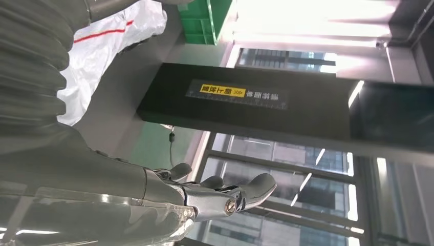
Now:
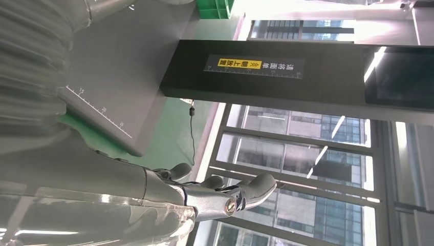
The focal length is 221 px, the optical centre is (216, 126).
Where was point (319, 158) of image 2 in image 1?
[303, 184]
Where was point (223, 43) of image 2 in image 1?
[207, 69]
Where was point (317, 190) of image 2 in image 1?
[301, 219]
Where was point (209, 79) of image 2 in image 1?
[190, 105]
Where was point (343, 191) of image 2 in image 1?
[327, 220]
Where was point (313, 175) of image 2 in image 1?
[297, 201]
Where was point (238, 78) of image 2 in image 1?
[221, 106]
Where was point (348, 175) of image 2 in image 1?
[332, 203]
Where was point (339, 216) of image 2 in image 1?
[324, 245]
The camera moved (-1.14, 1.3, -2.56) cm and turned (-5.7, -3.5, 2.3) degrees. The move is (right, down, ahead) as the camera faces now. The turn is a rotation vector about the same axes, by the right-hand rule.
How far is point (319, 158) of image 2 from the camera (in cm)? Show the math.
Match in image 1: (303, 184)
Lens distortion: small
Corrected for the turn = (303, 184) rotated by (5.7, 3.5, -2.3) degrees = (319, 158)
Disparity in x = 319 - 319 = 0 px, too small to triangulate
Depth by eye ≈ 244.0 cm
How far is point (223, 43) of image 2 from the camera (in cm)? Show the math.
Match in image 1: (207, 69)
Lens distortion: small
Corrected for the turn = (207, 69) rotated by (5.7, 3.5, -2.3) degrees = (218, 45)
Disparity in x = 218 - 223 = -5 px, too small to triangulate
Depth by eye ≈ 45.5 cm
